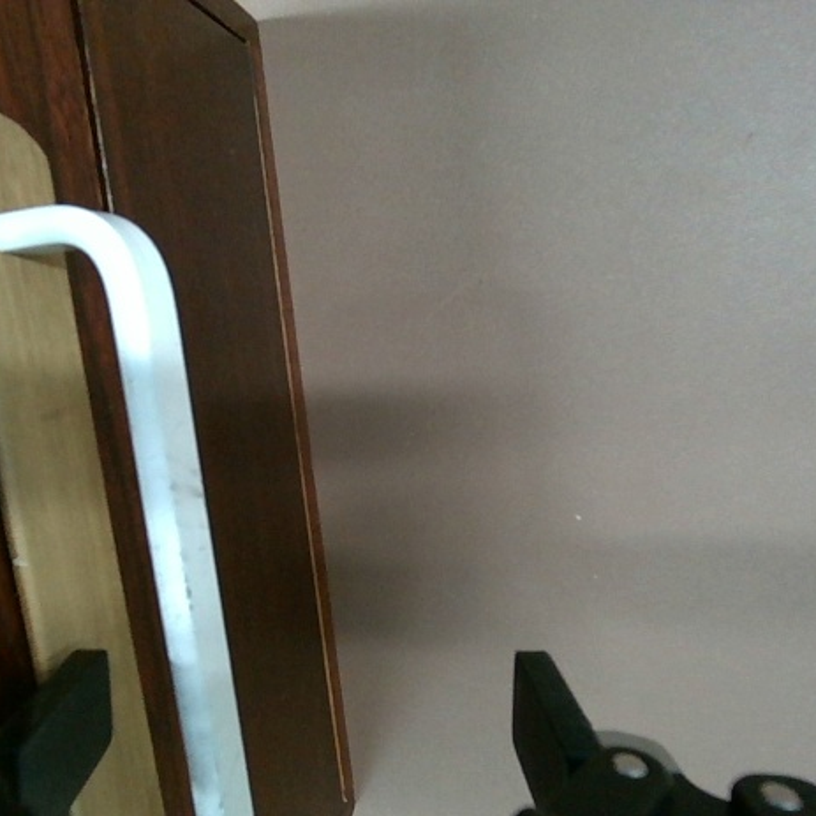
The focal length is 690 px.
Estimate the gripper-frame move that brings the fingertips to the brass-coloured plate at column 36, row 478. Left by 0.054 metres, up by 0.055 metres and back by 0.022 metres.
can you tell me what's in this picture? a close-up of a dark brown wooden door or panel with a silvery bar handle on a brass-coloured plate, next to a plain greyish surface, with black gripper fingers at the bottom.
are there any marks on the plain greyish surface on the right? yeah, it has a couple of tiny white specks and some soft shadows.
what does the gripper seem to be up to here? reaching for a handle
